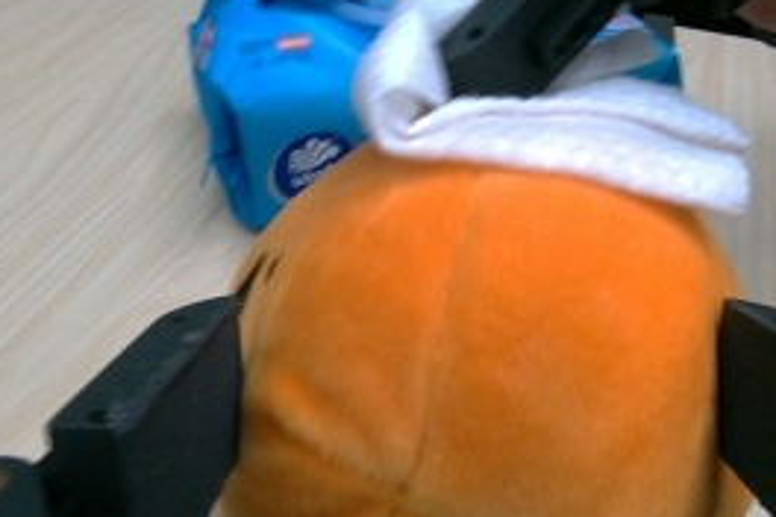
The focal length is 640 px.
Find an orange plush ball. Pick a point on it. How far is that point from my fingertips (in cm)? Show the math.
Where the fingertips would meet: at (474, 333), depth ~ 11.4 cm
Orange plush ball: at (486, 492), depth ~ 8.0 cm
Ahead = object depth - fingertip depth = 8.0 - 11.4 = -3.4 cm
Right of the fingertips ~ -0.1 cm
Down from the fingertips ~ 1.8 cm
Total distance = sqrt(ahead**2 + right**2 + down**2) = sqrt((-3.4)**2 + (-0.1)**2 + 1.8**2) = 3.8 cm
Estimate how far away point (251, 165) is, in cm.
24.1
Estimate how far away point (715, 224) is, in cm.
28.2
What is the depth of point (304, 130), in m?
0.237
